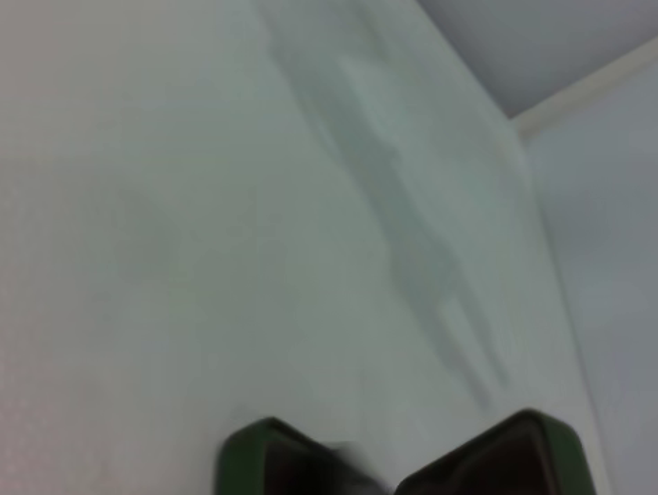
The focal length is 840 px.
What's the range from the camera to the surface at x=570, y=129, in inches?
Roughly 24.5 in.
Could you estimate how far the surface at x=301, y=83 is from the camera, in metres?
Roughly 0.361 m.
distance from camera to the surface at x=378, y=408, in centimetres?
Roughly 29.8 cm.
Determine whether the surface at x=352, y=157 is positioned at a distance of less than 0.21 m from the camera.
No.
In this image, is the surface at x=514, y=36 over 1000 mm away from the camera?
No.
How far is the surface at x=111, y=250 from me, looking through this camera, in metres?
Roughly 0.226 m.
